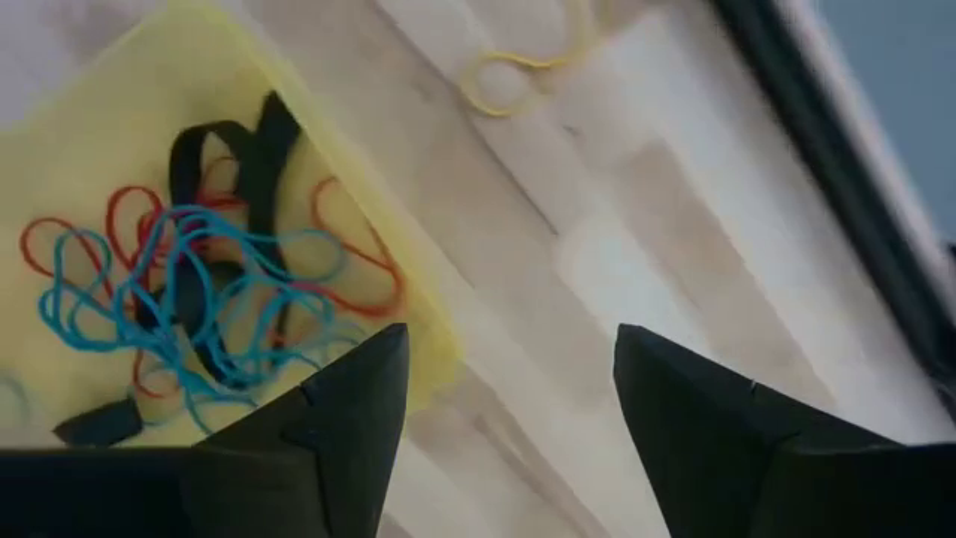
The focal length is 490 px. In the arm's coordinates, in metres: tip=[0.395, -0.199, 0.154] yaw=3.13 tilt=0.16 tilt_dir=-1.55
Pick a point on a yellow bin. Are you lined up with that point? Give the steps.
Yellow bin: pixel (187, 73)
Going straight down, the gripper lands at: (496, 243)
Offset right in the picture ≈ -0.158 m
Offset up in the picture ≈ 0.087 m
Picture right, in the arm's axes = (cos(yaw), sin(yaw)) = (cos(3.13), sin(3.13)) = (-1.000, 0.012)
Picture up, in the arm's axes = (-sin(yaw), cos(yaw)) = (-0.012, -1.000)
Move = offset right * picture right + offset up * picture up = -0.158 * (-1.000, 0.012) + 0.087 * (-0.012, -1.000) = (0.157, -0.089) m
New position = tip + move = (0.395, -0.199) + (0.157, -0.089) = (0.552, -0.288) m
Distance to move = sqrt(0.157^2 + (-0.089)^2) = 0.180 m
Lined up (within 0.02 m)? 0.180 >= 0.02, so no
